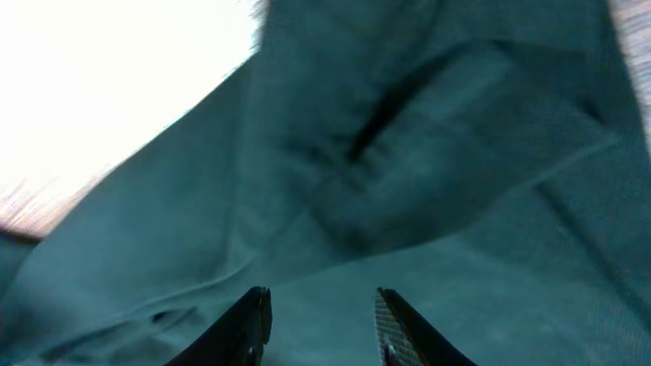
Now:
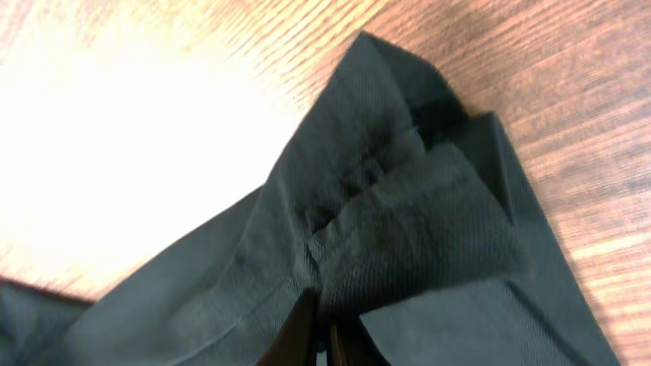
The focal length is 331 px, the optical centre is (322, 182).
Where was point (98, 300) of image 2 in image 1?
[48, 232]
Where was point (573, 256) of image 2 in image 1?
out of view
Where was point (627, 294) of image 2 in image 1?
out of view
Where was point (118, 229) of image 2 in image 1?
[44, 152]
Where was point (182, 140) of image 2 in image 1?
[92, 18]
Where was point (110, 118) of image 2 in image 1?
out of view
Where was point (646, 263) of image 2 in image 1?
out of view
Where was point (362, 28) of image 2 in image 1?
out of view
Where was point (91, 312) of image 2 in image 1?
[42, 248]
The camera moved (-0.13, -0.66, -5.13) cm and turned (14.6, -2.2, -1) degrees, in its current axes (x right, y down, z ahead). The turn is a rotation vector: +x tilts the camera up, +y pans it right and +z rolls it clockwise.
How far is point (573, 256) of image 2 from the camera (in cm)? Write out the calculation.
Same point in image 1: out of view, so can't triangulate
Estimated depth ≈ 12.7 cm
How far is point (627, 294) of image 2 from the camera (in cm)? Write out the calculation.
Same point in image 1: out of view, so can't triangulate
Estimated depth ≈ 12.3 cm
